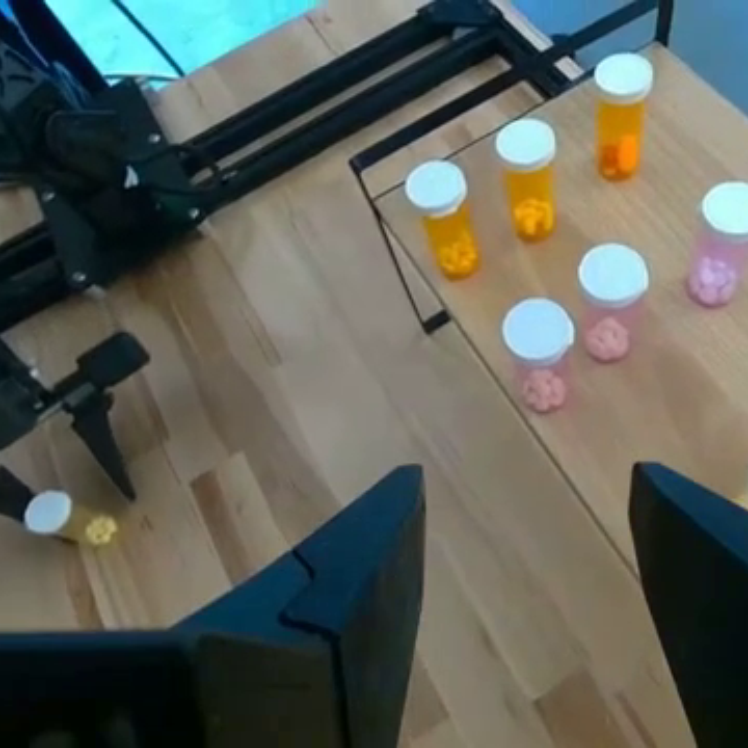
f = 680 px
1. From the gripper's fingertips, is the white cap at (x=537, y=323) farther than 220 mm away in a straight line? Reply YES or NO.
NO
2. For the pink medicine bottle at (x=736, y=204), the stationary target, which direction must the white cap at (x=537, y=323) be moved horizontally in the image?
right
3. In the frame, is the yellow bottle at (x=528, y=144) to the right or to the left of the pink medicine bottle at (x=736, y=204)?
left
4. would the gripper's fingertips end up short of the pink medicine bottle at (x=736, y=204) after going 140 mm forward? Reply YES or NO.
YES
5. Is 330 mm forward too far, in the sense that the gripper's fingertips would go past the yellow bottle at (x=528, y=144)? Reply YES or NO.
YES
